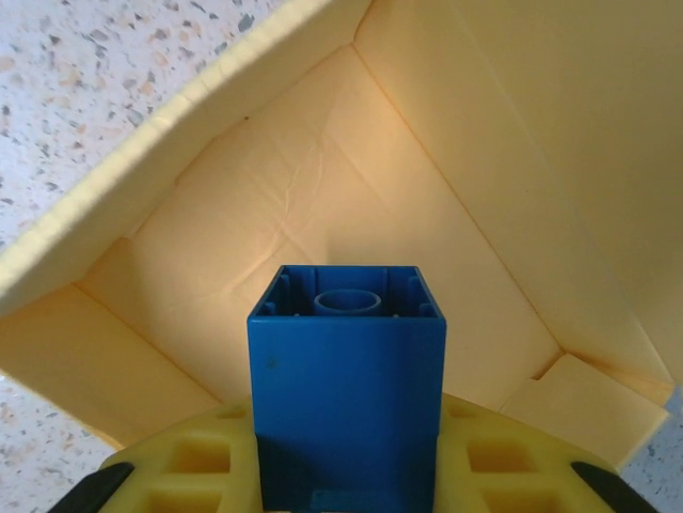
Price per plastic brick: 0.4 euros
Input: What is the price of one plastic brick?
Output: 0.4 euros
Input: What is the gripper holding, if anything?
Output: A blue plastic block
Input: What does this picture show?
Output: A gripper with yellow fingers holds a blue plastic block over an open, yellowish cardboard box on a speckled surface.
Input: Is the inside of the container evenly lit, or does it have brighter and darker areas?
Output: Brighter and darker areas
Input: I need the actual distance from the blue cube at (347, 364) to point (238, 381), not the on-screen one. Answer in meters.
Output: 0.074
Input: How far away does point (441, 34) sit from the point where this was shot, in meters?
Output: 0.090
